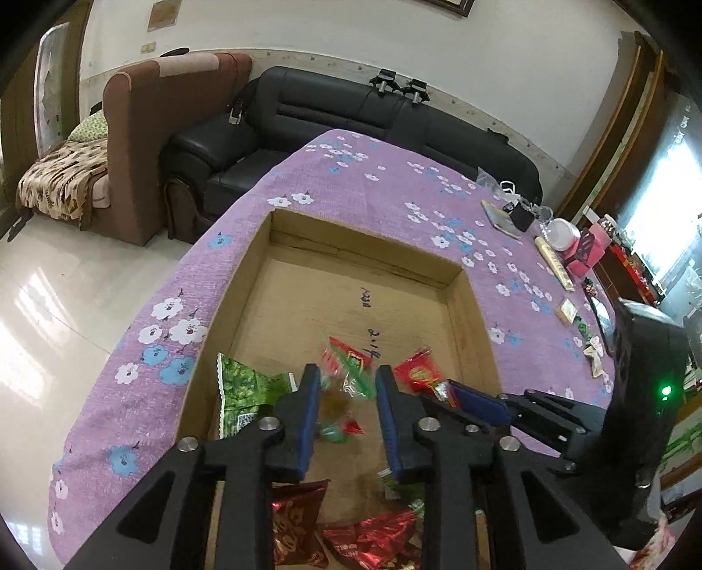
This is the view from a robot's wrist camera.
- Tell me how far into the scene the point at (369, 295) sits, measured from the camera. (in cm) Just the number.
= 24.0
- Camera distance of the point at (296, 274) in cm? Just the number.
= 23.1
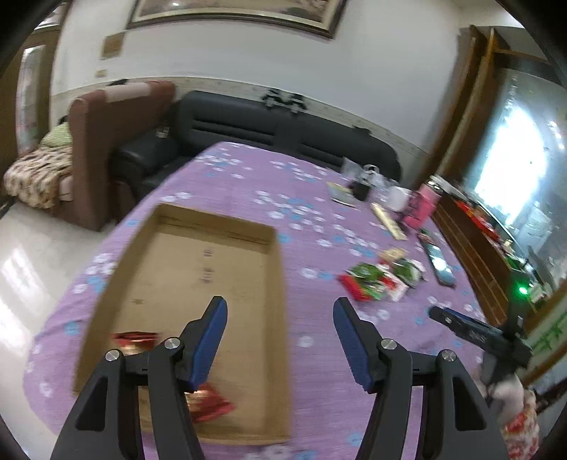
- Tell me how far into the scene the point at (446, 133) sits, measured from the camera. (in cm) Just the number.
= 118.3
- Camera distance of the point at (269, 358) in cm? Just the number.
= 21.9
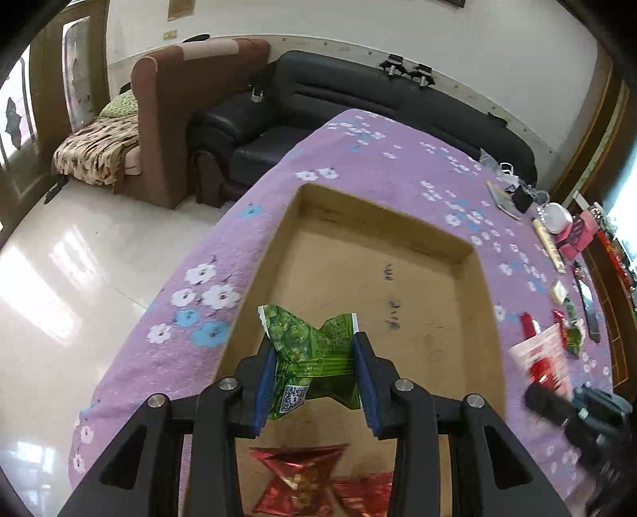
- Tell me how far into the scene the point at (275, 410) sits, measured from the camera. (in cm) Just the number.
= 9.3
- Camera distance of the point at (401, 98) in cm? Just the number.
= 102.5
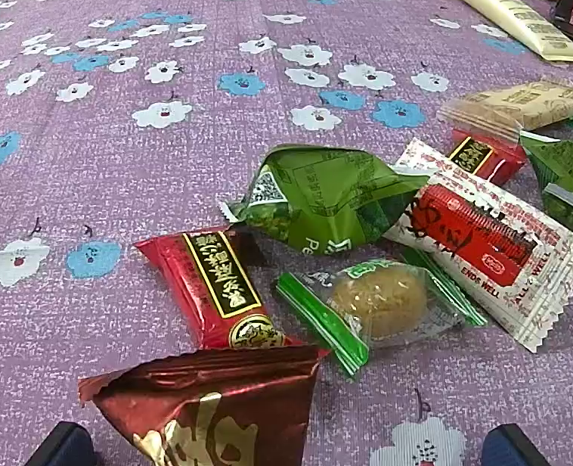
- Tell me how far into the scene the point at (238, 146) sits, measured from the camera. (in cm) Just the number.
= 18.5
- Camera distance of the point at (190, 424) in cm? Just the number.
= 7.8
